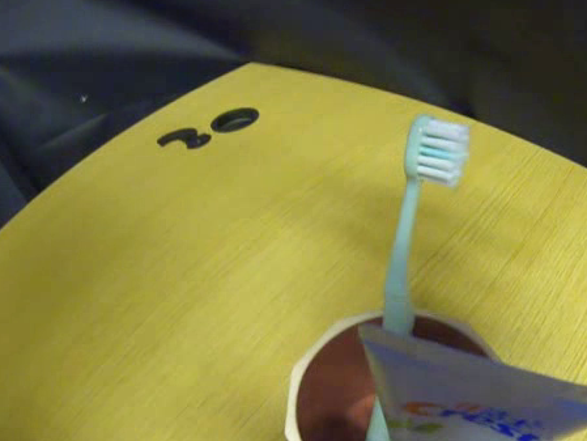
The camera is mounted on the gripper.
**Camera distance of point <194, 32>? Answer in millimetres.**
It's 574 mm away.

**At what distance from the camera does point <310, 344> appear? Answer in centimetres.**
I'd estimate 25.3 cm.

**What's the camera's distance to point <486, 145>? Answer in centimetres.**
Looks like 39.0 cm.

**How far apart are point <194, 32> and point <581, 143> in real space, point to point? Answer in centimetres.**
My estimate is 54.2 cm.

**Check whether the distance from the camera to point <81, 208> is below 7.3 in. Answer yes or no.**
No.

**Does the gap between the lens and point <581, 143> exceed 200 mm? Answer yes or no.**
Yes.

